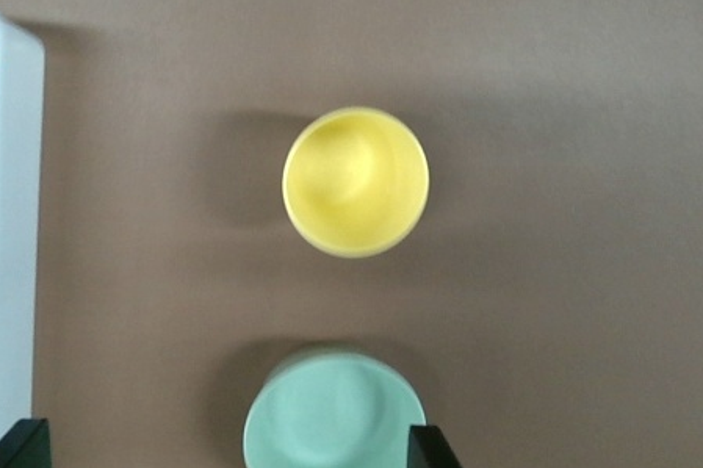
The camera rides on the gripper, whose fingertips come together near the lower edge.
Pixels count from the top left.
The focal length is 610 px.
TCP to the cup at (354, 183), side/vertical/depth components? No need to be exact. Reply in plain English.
The hand-frame displacement from the fingertips to the cup at (354, 183) is 7 centimetres to the right, 7 centimetres up and 24 centimetres forward.
